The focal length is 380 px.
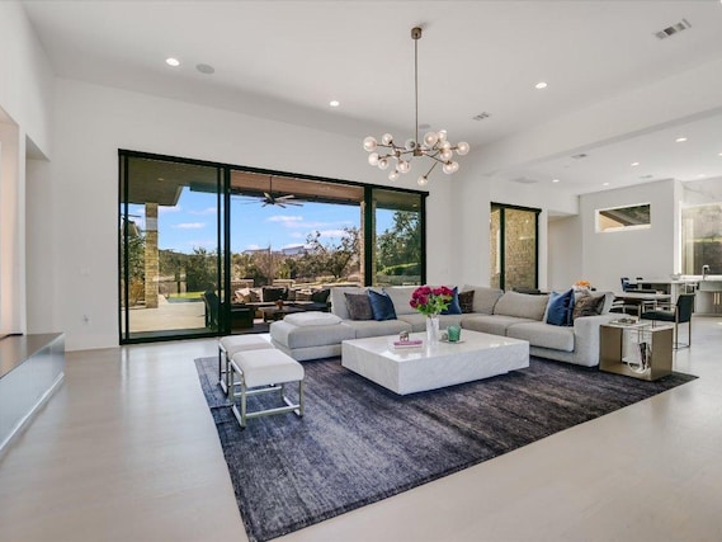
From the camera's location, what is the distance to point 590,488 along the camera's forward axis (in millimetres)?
2026

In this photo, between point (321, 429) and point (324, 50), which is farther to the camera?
point (324, 50)

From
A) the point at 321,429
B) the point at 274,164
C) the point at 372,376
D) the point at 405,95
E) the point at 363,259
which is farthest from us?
the point at 363,259

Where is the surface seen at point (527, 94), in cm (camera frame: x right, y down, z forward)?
(242, -257, 556)

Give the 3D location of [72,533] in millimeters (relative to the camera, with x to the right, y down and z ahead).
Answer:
(-1276, 1165, 1725)

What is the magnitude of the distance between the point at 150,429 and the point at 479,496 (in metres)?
2.32

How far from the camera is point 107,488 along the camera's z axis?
82.0 inches

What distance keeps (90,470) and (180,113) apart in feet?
17.5

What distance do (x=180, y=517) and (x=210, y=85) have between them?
534 centimetres

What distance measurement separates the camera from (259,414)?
2.98m

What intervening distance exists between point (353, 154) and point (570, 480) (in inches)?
260

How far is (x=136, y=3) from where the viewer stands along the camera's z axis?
12.2ft

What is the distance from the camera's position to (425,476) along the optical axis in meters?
2.14

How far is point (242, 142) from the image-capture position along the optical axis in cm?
650

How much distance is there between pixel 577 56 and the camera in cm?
452

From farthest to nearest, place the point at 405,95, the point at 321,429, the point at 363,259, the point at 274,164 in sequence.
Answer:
the point at 363,259 > the point at 274,164 > the point at 405,95 > the point at 321,429

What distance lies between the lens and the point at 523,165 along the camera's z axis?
731 cm

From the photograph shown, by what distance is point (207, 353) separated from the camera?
529 cm

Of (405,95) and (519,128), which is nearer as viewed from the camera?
(405,95)

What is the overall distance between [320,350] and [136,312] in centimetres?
310

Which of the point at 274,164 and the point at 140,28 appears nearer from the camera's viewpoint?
the point at 140,28

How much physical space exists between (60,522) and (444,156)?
14.3ft

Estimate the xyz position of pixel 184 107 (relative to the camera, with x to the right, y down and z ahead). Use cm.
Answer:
(-275, -255, 604)
